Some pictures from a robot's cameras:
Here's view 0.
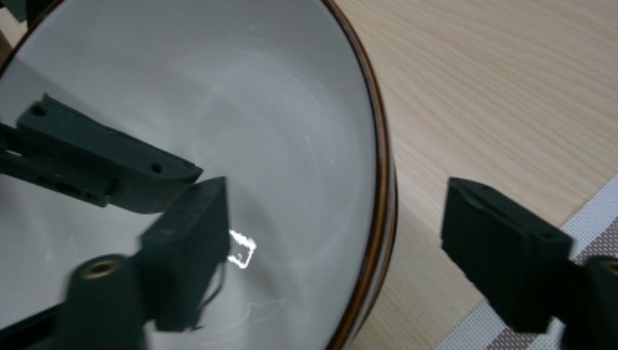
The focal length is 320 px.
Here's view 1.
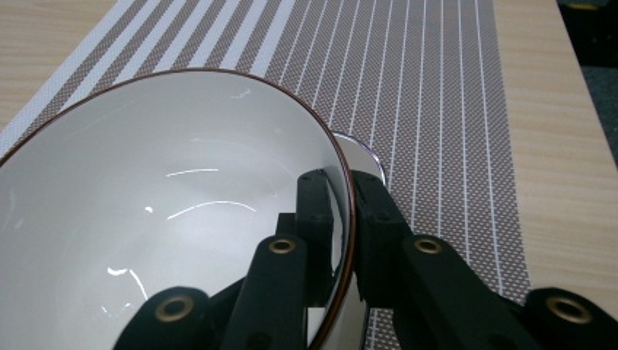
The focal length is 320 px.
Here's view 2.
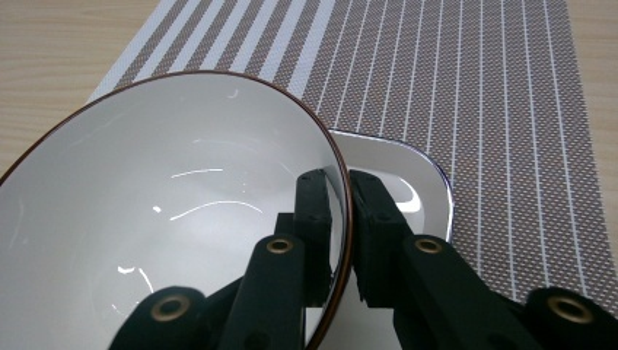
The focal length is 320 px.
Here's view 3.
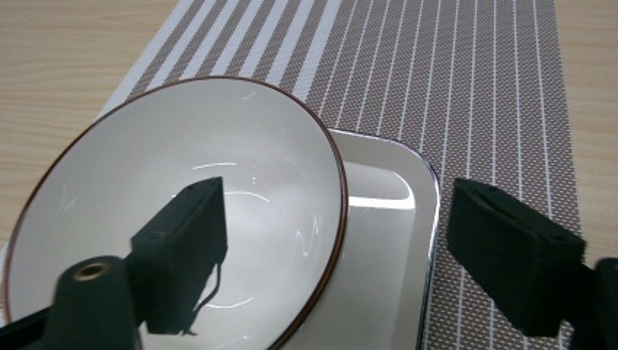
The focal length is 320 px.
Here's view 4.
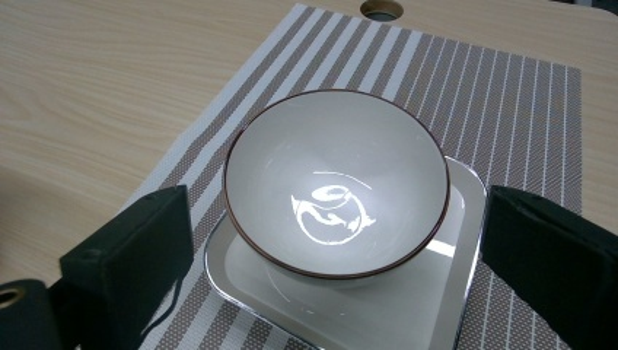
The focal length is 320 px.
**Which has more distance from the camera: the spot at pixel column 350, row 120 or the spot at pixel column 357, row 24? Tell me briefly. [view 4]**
The spot at pixel column 357, row 24.

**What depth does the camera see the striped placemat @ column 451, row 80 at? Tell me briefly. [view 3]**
Around 0.20 m.

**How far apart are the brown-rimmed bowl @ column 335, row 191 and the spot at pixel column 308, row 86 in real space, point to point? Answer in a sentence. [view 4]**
That's roughly 0.13 m.

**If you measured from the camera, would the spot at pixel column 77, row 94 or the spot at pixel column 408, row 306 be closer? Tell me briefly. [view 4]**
The spot at pixel column 408, row 306, I think.

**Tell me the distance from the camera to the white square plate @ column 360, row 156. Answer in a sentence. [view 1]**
It's roughly 0.16 m from the lens.

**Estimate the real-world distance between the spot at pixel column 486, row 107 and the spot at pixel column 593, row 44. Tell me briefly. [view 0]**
About 0.11 m, straight-line.

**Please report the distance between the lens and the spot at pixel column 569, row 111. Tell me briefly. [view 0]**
Depth: 0.21 m.

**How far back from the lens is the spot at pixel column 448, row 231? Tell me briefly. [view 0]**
0.09 m.

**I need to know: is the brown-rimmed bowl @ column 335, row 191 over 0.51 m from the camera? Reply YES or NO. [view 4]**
NO

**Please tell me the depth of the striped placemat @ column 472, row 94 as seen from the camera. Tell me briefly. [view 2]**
Maybe 0.18 m.

